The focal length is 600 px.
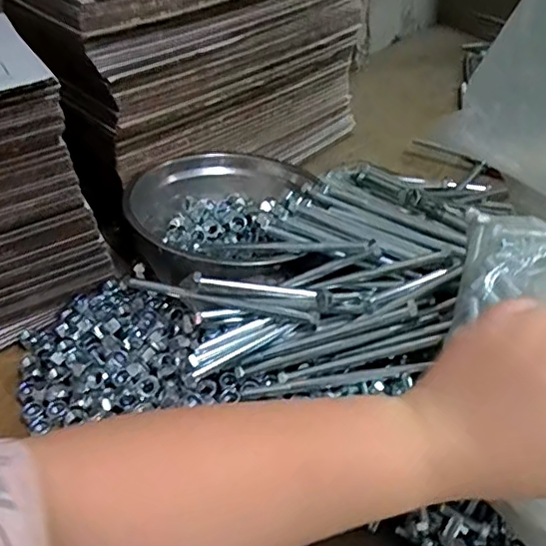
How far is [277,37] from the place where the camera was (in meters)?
0.669

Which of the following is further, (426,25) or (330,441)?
(426,25)

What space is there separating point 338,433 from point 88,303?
0.376 m

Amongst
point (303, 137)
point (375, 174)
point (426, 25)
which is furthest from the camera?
point (426, 25)

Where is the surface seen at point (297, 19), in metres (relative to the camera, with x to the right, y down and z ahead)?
(0.028, -0.286, 0.676)

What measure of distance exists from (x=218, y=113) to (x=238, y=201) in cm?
10.1

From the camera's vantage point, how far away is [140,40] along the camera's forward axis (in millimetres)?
560

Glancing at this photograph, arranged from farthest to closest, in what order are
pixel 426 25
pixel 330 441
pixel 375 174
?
pixel 426 25, pixel 375 174, pixel 330 441

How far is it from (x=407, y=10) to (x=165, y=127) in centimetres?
70.4

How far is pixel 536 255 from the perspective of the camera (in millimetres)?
412

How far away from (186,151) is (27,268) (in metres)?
0.224

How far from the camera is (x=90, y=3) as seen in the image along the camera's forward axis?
51.7cm

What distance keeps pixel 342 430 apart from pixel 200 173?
45.1 centimetres

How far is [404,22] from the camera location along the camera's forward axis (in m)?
1.130

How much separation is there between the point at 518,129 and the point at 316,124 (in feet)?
1.150

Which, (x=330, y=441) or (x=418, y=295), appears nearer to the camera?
(x=330, y=441)

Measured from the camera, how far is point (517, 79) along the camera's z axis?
456 millimetres

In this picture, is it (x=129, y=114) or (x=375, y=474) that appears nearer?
(x=375, y=474)

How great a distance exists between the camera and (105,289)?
0.588 metres

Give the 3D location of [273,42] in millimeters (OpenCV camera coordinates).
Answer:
(0, -258, 668)

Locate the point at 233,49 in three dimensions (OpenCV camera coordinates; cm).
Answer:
(-4.3, -23.8, 63.5)

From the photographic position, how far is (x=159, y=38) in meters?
0.573

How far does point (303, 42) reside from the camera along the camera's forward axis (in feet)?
2.286
